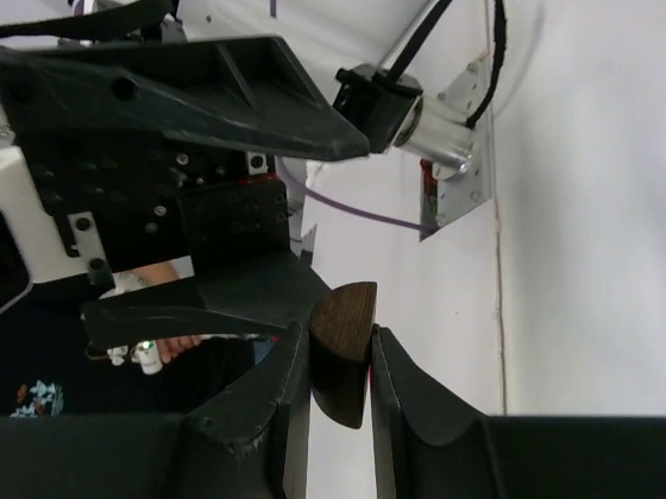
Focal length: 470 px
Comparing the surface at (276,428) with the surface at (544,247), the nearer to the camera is the surface at (276,428).
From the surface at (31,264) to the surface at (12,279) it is 0.4 inches.
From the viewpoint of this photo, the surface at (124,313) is 8.0 inches away.
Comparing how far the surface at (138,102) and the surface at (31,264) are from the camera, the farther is the surface at (31,264).
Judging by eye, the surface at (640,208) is 12.7 inches from the camera.
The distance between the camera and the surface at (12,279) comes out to 7.7 inches.
